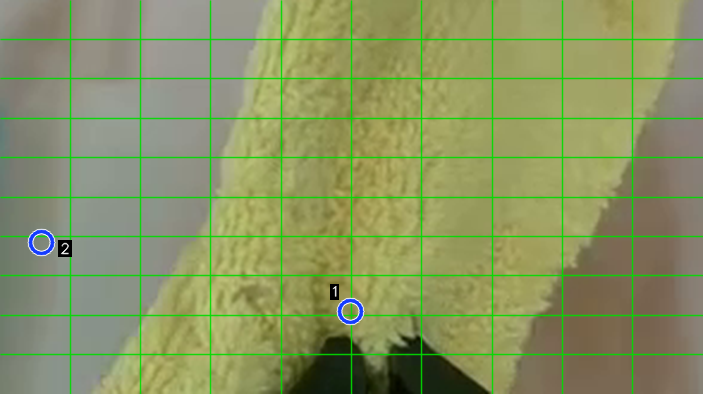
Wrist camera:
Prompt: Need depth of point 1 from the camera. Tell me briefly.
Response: I'd estimate 105 millimetres.

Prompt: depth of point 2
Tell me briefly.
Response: 230 millimetres.

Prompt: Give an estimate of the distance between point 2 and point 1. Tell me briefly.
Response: Around 157 millimetres.

